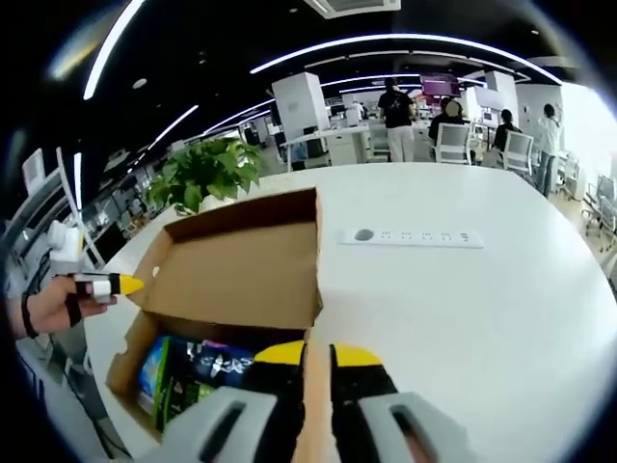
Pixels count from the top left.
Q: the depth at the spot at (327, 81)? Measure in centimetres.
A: Close to 452.6 centimetres.
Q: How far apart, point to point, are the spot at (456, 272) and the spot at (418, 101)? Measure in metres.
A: About 5.788 metres, straight-line.
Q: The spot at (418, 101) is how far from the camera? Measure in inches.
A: It's 150.1 inches away.
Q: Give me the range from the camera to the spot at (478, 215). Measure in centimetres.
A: The camera is 36.8 centimetres from the spot at (478, 215).
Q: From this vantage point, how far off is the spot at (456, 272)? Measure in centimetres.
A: It's 26.7 centimetres away.
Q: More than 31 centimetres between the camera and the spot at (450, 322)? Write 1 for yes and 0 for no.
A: 0
